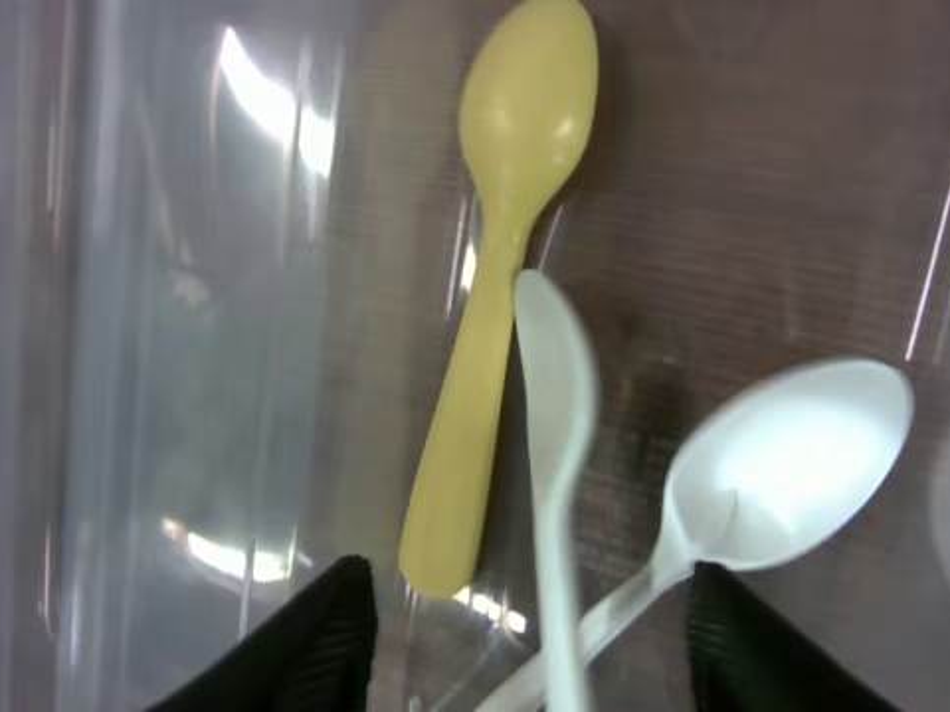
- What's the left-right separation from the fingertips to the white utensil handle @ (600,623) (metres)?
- 0.02 m to the right
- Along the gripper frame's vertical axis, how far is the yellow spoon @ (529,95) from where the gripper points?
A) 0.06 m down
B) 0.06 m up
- B
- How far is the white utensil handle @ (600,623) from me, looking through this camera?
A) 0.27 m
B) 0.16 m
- B
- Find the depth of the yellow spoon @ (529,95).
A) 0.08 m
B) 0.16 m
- B
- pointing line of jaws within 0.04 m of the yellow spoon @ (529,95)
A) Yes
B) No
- B
